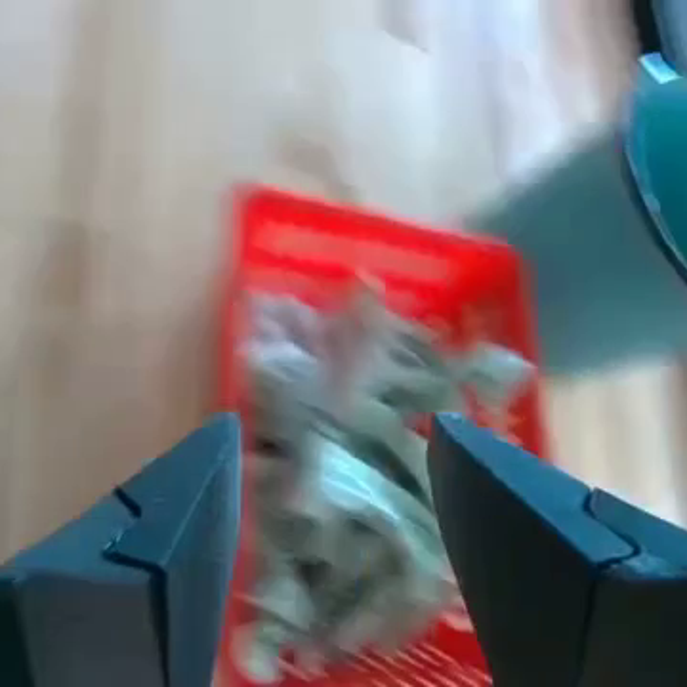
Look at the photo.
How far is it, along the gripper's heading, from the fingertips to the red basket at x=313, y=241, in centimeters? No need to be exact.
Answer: 11 cm
